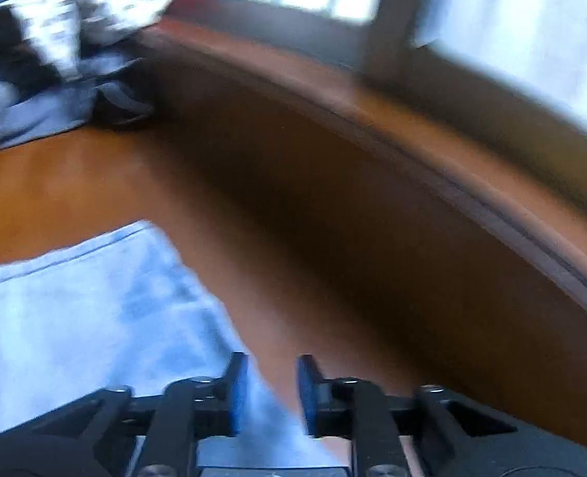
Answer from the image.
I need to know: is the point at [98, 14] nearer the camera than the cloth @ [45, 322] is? No.
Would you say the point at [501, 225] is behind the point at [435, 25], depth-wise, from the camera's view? No.
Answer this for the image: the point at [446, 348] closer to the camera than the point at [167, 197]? Yes.
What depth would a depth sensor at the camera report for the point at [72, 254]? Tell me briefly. Relative to the camera, the point at [72, 254] sits at a depth of 0.214 metres.
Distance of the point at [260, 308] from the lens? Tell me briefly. The point at [260, 308] appears at a camera distance of 0.219 metres.
